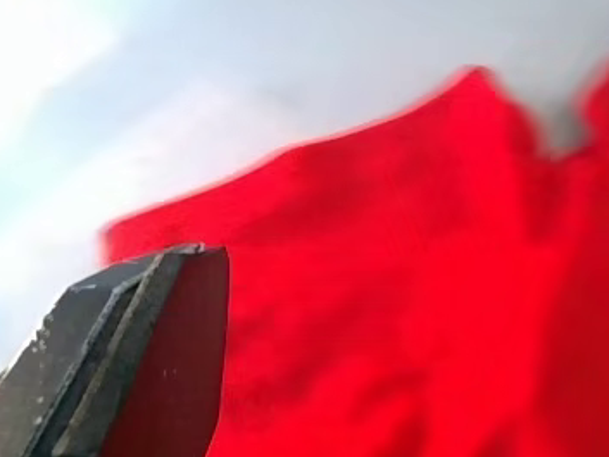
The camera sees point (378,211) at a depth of 17.3 centimetres.
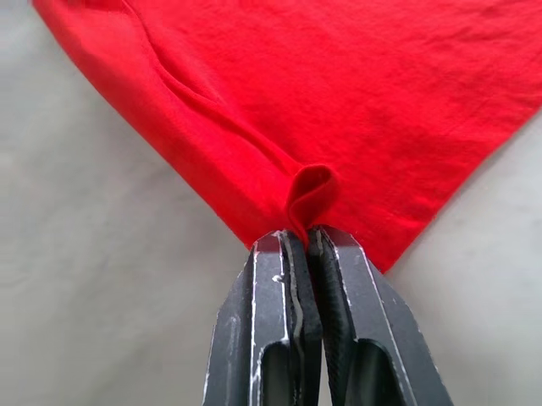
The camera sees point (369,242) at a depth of 10.6 centimetres.
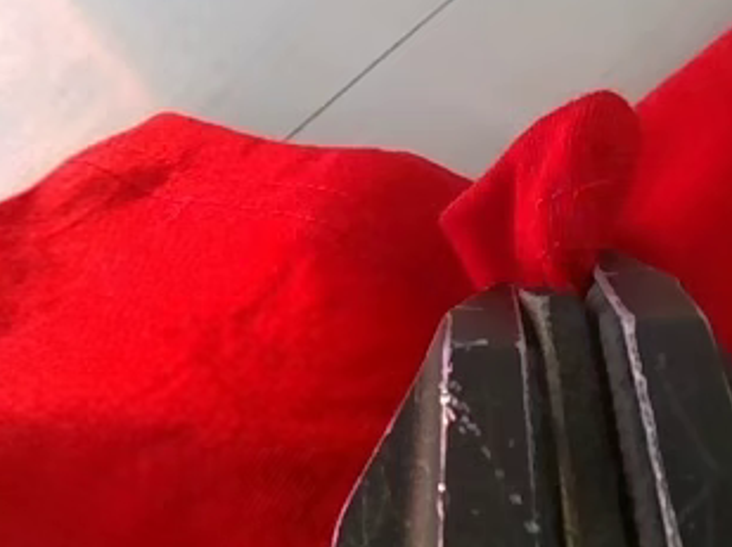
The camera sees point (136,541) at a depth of 9.7 centimetres.
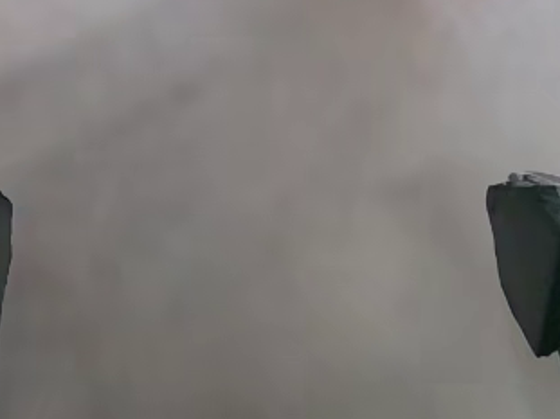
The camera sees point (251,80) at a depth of 14.5 centimetres.
